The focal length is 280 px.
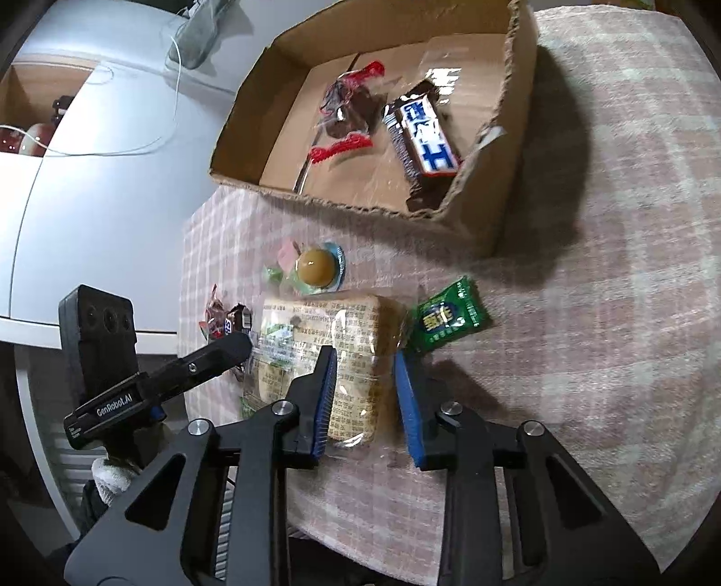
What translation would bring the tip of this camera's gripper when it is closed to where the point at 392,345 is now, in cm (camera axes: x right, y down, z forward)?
(1.3, -0.8, 0.1)

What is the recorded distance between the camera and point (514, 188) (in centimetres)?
11.7

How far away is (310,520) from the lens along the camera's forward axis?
0.180m

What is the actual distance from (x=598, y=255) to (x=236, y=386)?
0.321 m

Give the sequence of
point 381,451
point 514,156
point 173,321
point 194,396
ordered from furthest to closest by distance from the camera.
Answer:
1. point 173,321
2. point 194,396
3. point 381,451
4. point 514,156

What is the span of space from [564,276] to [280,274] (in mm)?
203

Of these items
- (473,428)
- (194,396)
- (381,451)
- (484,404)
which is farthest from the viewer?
(194,396)

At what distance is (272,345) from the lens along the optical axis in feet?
0.569

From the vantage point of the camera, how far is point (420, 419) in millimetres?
74

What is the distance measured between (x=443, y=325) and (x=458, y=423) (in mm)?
65

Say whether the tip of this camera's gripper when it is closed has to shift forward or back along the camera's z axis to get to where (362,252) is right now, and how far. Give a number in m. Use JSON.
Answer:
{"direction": "forward", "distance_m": 0.046}

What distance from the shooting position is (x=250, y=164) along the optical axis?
0.253m

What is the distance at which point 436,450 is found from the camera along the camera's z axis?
6.4cm

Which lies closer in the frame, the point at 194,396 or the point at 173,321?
the point at 194,396

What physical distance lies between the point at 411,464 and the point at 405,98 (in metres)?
0.209

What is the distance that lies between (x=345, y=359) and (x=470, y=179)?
99 millimetres

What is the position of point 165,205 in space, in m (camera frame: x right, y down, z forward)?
(-0.408, -0.165, 0.455)

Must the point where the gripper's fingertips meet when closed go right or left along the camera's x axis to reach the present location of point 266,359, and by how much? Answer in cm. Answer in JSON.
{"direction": "left", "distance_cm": 6.6}

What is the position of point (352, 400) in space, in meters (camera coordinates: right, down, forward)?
(-0.005, 0.055, 0.126)

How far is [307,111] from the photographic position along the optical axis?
227 mm

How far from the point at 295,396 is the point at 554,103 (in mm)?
187

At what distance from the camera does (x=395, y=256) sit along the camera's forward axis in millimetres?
160

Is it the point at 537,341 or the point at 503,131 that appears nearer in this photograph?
the point at 503,131

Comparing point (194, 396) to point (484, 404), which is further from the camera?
point (194, 396)

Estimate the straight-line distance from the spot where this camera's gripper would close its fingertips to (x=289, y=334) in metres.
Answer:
0.057

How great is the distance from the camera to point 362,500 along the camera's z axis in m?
0.151

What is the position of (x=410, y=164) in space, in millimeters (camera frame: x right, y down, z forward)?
(23, -58, 124)
